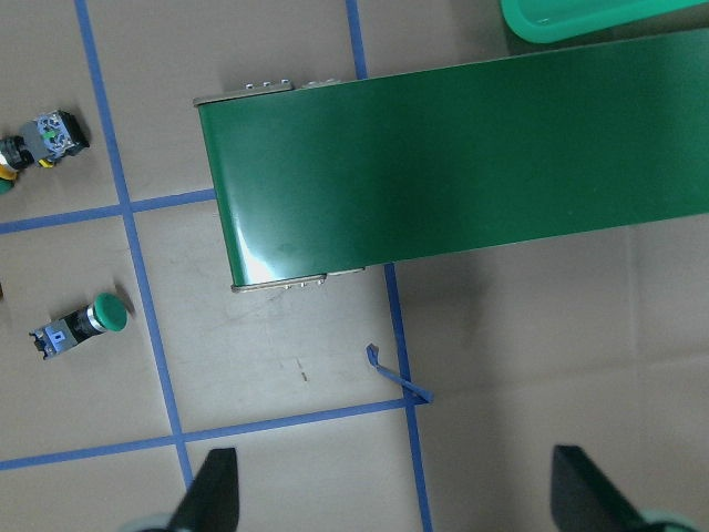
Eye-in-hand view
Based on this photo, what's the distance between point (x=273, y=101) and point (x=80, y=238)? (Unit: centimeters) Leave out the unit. 24.0
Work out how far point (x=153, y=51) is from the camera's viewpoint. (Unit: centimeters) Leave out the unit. 46.5
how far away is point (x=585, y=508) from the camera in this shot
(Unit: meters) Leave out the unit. 0.124
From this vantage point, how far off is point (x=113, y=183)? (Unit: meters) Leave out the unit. 0.483
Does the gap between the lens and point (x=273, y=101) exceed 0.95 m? no
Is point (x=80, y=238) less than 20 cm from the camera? no
